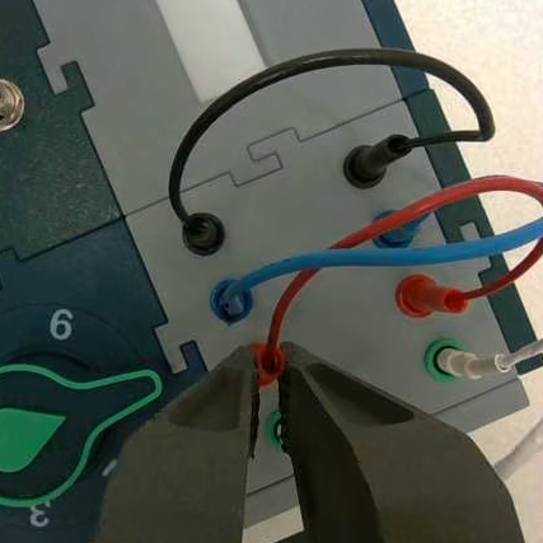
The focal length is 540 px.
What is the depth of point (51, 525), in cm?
17.5
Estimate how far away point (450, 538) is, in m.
0.07
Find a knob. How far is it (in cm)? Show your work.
Pixel: (34, 426)
Opposite edges: (0, 368), (90, 458)
Span in pixels = sqrt((90 - 0)**2 + (458 - 368)**2) = 127 px
True span ~ 3.7 cm
Depth = focal length * true span / span in pixels = 540 * 3.7 / 127 = 15.7 cm
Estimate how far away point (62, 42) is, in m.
0.18
